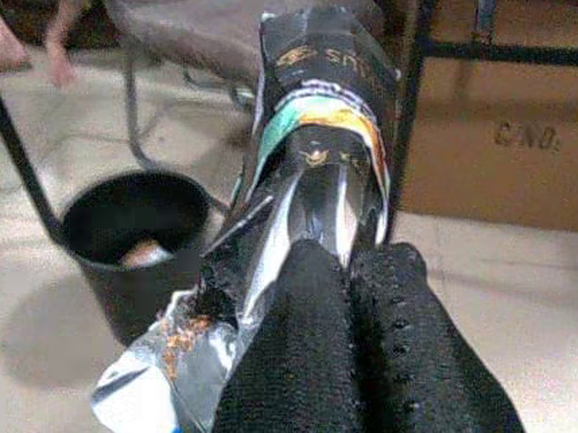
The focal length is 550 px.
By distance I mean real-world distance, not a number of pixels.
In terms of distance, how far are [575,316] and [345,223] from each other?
1.046 meters

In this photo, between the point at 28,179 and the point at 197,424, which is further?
the point at 28,179

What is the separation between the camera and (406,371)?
0.204 feet

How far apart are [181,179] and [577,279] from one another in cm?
78.3

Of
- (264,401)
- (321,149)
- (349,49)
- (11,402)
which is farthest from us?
(11,402)

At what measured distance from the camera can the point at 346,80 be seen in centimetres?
14.0

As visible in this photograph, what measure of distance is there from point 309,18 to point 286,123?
5.1cm

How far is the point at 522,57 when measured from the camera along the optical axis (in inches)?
32.31

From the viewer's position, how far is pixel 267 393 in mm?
60

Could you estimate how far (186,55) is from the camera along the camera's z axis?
1.004 m

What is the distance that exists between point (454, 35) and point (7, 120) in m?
0.778

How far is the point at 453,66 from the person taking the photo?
3.164ft

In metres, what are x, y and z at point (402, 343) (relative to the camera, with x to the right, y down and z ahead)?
(0.014, 0.015, 0.065)

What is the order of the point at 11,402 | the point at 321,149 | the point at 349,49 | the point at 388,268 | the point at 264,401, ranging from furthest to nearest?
the point at 11,402
the point at 349,49
the point at 321,149
the point at 388,268
the point at 264,401

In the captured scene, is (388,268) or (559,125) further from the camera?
(559,125)

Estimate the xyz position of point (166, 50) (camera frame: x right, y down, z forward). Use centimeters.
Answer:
(-22.9, -31.1, 103.6)

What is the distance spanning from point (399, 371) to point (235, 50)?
3.048 ft

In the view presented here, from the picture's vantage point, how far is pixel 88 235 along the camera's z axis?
3.072 feet

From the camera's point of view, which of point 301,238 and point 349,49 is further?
point 349,49

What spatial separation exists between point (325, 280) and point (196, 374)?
39 millimetres

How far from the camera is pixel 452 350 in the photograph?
6.4 cm

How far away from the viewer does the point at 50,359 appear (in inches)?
37.76

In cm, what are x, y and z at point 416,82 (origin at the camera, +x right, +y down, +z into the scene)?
(20.1, -21.0, 85.5)
